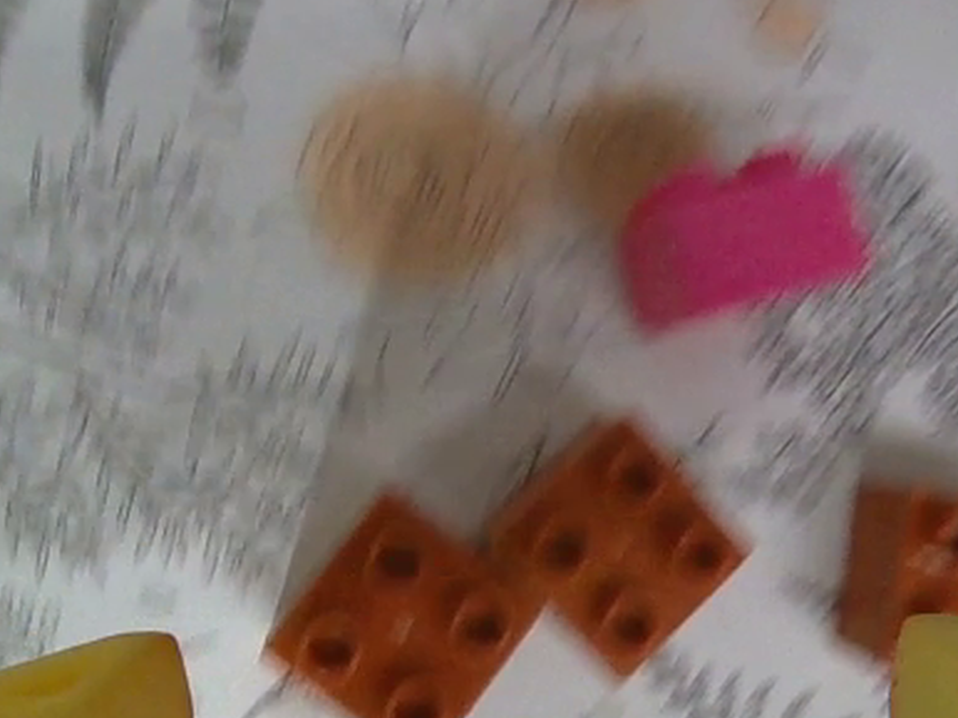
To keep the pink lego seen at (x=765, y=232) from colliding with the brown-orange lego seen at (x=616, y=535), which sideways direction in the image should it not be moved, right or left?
left
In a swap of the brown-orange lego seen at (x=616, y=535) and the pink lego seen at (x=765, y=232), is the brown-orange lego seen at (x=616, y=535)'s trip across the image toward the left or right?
right
